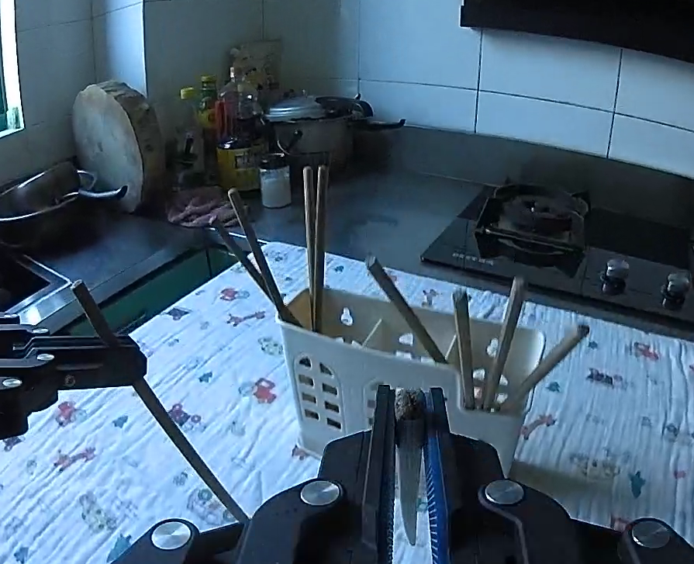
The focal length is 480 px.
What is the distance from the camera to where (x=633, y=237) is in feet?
2.771

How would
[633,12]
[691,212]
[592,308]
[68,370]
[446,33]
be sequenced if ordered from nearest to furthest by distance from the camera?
[68,370]
[592,308]
[633,12]
[691,212]
[446,33]

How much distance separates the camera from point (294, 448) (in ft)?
1.388

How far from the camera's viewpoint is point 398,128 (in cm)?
117.5

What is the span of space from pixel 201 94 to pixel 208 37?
0.657 ft

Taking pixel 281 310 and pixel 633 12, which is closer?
pixel 281 310

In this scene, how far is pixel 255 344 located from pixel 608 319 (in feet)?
1.592

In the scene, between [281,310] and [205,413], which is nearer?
[281,310]

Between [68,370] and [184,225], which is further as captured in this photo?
[184,225]

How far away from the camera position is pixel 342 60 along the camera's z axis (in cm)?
118.8

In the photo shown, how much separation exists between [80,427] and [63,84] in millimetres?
1000

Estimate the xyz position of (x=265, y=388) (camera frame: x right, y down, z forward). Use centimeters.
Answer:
(-8.8, 11.2, 49.7)

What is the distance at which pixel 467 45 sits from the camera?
100.8 centimetres

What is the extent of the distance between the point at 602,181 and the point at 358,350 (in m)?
0.899

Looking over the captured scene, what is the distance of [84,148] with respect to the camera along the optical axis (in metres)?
1.015

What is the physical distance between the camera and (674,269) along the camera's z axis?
0.724 m

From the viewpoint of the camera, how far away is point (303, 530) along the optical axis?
67mm

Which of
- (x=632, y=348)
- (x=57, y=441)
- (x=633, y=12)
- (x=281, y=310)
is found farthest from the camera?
(x=633, y=12)

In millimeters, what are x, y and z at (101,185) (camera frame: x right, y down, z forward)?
(-592, -227, 1020)

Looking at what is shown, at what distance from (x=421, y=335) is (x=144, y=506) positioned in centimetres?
28.7

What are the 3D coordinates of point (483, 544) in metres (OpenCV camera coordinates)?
(0.021, 0.042, 0.066)

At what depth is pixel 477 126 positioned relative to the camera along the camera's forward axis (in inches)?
42.96

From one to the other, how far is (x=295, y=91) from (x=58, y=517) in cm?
123.0
